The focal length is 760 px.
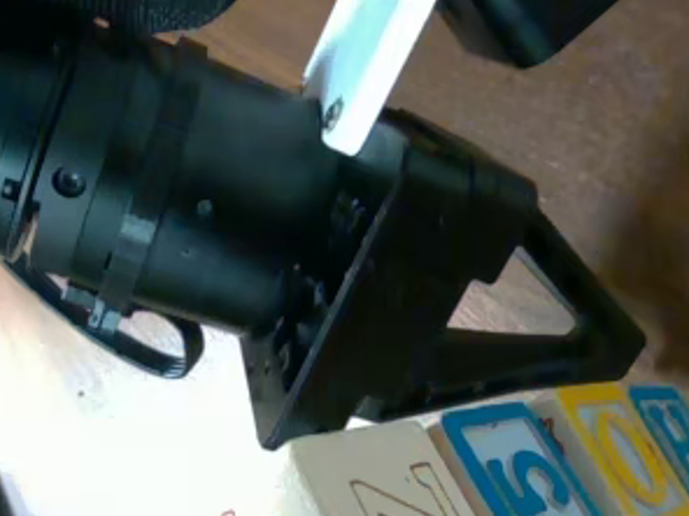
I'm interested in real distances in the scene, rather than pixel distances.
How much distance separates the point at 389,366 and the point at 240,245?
3.8 cm

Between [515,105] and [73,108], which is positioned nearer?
[73,108]

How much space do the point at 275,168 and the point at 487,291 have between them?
0.12 meters

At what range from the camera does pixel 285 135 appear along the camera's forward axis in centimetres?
15.6

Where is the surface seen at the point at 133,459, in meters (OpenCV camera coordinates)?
(-0.110, 0.105, 0.380)

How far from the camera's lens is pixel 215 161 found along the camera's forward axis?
5.85 inches

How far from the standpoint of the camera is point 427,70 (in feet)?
0.96

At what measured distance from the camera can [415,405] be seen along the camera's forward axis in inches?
6.88

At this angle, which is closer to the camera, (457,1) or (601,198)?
(457,1)

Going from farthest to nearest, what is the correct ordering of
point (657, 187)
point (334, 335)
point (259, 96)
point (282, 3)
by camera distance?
1. point (282, 3)
2. point (657, 187)
3. point (259, 96)
4. point (334, 335)

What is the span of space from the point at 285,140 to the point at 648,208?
0.404 feet

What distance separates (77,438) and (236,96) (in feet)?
1.07

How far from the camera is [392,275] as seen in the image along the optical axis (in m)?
0.14

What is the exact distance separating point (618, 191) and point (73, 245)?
16.2cm

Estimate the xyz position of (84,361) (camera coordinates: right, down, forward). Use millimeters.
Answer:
(-153, 61, 429)

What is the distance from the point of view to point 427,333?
0.14 metres

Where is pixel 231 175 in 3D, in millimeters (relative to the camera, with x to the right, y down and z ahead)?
(-23, -16, 150)

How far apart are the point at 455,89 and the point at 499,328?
0.09 meters

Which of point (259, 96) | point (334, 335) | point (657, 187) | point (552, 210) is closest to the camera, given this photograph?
point (334, 335)

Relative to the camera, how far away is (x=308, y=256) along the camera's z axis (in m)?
0.16

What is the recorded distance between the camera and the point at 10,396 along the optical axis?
49.2 cm

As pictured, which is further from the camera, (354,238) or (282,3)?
(282,3)

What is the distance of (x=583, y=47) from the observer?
0.829 feet
